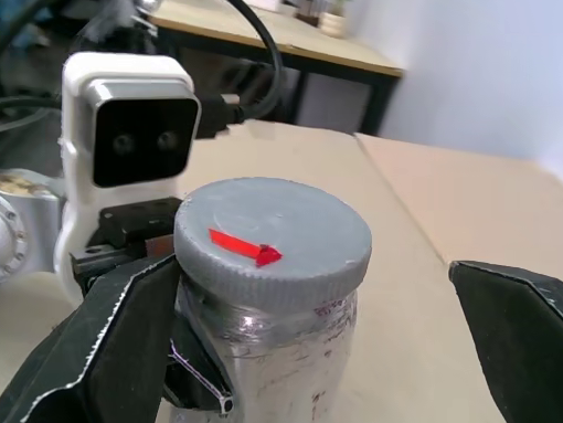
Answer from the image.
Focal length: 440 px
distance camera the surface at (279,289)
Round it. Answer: 0.09 meters.
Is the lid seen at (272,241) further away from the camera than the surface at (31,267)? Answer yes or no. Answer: No.
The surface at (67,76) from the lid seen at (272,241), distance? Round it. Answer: 0.10 meters.
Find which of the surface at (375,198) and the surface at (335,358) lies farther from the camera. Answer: The surface at (375,198).
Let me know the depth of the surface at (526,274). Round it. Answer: 0.08 meters.
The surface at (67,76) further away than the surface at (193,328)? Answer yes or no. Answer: Yes.
